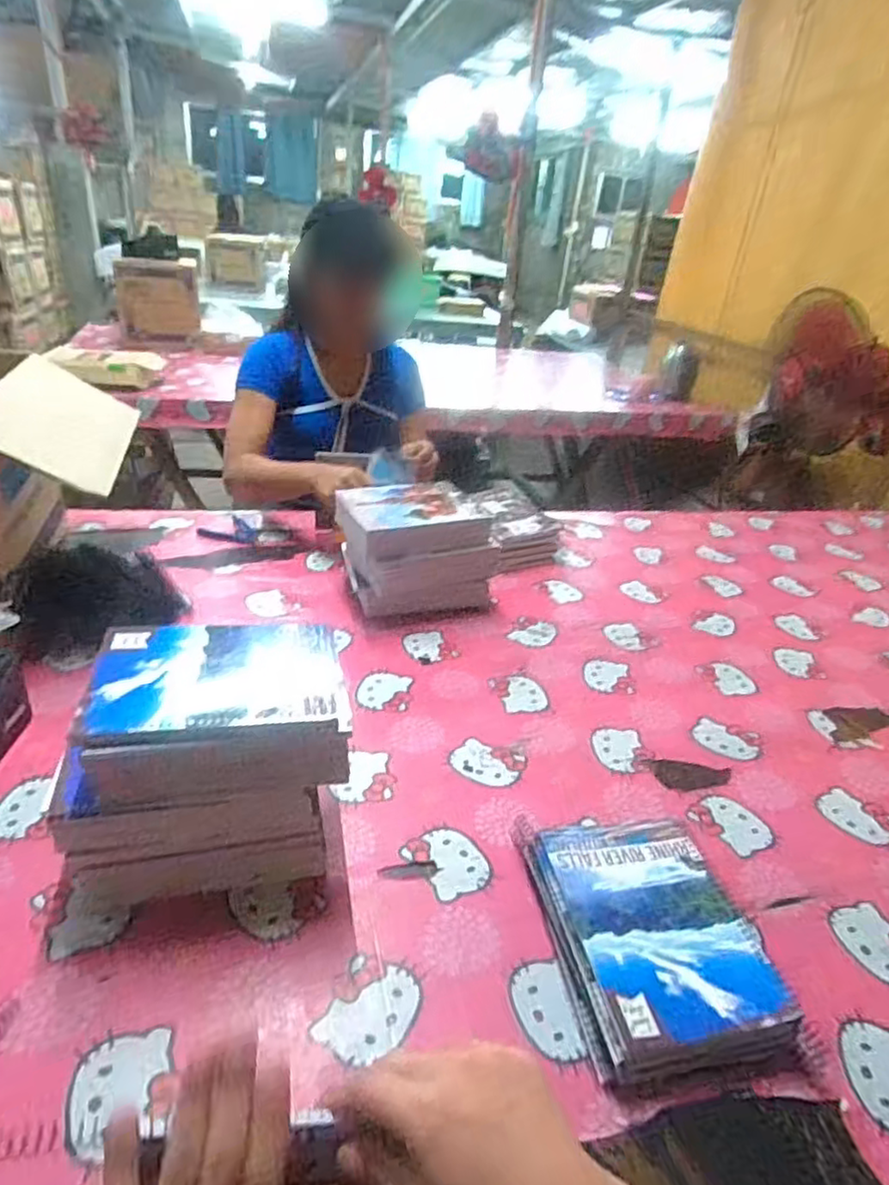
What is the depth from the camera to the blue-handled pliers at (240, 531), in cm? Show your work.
Opposite edges: (198, 527), (296, 540)
Real size across the view ≈ 18.0 cm
Size in pixels = √((296 − 198)² + (540 − 527)²) = 99 px
Focal length ≈ 660 px
Depth = focal length × real size ÷ size in pixels = 660 × 18.0 ÷ 99 = 120.0 cm
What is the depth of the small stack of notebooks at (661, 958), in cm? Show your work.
Opposite edges: (572, 825), (658, 1087)
Real size across the view ≈ 23.4 cm
Size in pixels = √((658 − 572)² + (1087 − 825)²) = 276 px
Depth = focal length × real size ÷ size in pixels = 660 × 23.4 ÷ 276 = 56.0 cm
